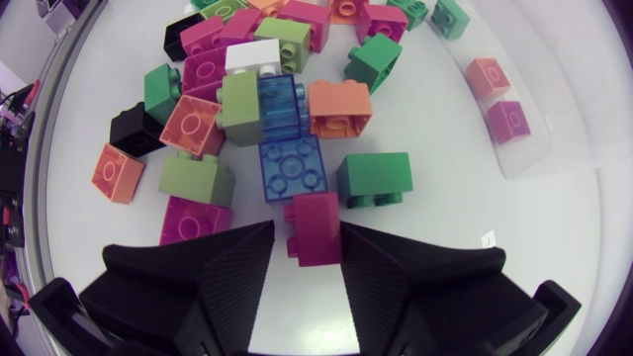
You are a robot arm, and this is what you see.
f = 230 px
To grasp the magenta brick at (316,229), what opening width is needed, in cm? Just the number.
2.0

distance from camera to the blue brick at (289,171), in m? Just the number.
0.111

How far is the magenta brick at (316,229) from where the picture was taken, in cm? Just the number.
9.2

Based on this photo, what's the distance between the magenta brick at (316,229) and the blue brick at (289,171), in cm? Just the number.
3.3

